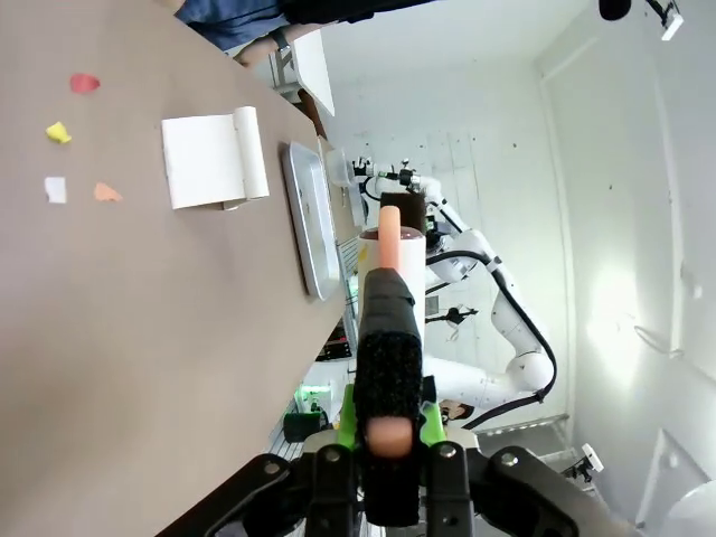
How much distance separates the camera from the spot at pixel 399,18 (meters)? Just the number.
2.87
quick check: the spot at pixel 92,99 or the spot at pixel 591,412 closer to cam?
spot at pixel 92,99
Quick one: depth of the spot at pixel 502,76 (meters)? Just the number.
3.66
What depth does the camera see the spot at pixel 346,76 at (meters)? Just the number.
3.97
